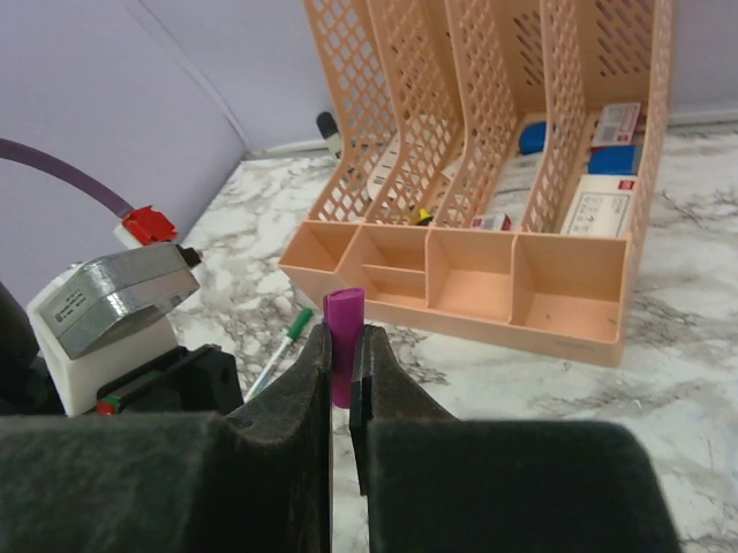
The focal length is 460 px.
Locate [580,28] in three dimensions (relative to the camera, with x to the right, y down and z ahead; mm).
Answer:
(213, -254, 456)

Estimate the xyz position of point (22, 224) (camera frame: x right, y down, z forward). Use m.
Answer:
(-0.482, -0.075, 0.620)

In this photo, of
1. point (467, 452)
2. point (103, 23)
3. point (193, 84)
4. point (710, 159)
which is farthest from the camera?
point (193, 84)

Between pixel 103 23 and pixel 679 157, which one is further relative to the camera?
pixel 103 23

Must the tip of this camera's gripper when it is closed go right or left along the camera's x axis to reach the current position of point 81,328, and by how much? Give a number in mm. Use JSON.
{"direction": "left", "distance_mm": 96}

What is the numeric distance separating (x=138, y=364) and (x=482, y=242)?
29.3 centimetres

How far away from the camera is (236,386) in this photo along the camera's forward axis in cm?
22.4

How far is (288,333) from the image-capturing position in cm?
53.0

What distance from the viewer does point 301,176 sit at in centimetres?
73.7

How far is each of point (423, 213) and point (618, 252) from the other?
242 millimetres

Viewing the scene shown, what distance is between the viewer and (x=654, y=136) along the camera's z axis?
392 millimetres

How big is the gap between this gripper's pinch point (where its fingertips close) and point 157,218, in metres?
0.11

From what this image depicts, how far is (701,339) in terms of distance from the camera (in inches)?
13.66

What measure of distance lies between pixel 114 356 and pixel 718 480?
0.36 m

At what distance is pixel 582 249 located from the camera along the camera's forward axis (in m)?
0.35

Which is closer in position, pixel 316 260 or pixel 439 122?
pixel 316 260

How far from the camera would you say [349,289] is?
14.3cm

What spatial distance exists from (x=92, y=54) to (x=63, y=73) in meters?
0.05

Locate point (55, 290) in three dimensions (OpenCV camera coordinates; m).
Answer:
(-0.111, 0.004, 0.158)

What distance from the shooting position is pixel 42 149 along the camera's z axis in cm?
62.8

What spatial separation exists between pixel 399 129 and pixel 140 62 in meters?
0.49

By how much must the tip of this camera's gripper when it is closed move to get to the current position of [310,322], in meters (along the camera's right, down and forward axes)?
(-0.064, 0.033, 0.388)

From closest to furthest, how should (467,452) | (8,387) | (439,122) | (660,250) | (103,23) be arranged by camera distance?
1. (467,452)
2. (8,387)
3. (660,250)
4. (439,122)
5. (103,23)

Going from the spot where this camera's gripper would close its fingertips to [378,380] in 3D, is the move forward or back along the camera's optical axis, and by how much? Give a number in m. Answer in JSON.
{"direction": "back", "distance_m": 0.054}

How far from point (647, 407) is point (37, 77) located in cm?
81.0

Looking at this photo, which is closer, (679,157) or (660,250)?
(660,250)

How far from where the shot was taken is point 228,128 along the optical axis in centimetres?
86.4
